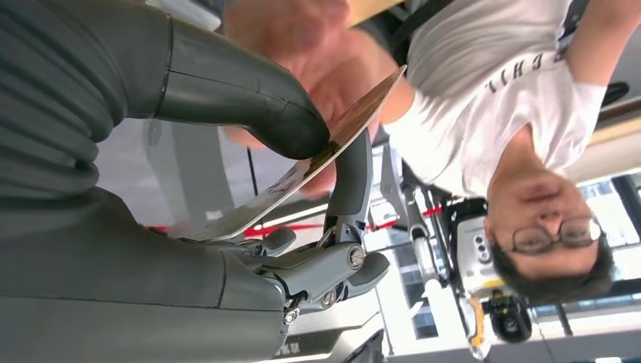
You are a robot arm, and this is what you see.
1. The point at [457, 224] nearer to the lens than the point at [410, 145]? Yes or no?
No.
2. Estimate the real-world distance between the point at [381, 150] and the point at [410, 145]. [m] Roughly is fine. Just the number.
2.7
3. I'd like the distance from the camera to the point at [381, 150]. [m] Roughly is fine. Just the number.
3.3
4. camera to the point at [487, 114] distance pls
[m] Roughly is fine. Just the number.
0.6
5. depth from camera for the point at [441, 243]
[m] Roughly is fine. Just the number.
1.6
